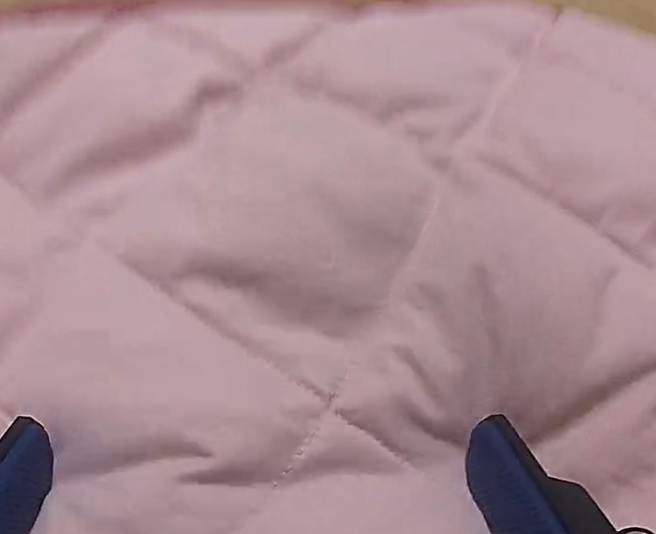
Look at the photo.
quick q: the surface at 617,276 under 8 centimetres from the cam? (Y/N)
N.

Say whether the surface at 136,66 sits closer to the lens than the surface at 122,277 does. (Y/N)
N.

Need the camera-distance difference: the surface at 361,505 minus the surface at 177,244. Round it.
-3 centimetres.

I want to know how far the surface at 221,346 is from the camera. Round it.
12 centimetres.

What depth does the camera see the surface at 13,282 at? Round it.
12 centimetres.

